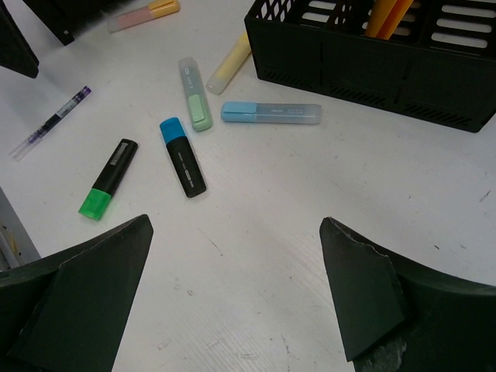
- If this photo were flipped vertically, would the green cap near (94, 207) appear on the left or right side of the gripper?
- Left
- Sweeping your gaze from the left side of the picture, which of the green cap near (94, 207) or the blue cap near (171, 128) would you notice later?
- The blue cap
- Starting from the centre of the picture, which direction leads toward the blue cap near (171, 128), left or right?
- Left
